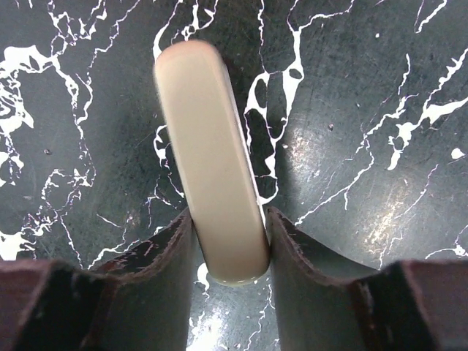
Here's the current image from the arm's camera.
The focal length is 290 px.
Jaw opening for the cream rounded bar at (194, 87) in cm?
3.2 cm
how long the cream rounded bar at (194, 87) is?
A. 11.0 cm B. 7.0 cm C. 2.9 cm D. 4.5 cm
A
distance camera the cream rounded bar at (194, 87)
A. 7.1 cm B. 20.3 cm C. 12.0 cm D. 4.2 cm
C
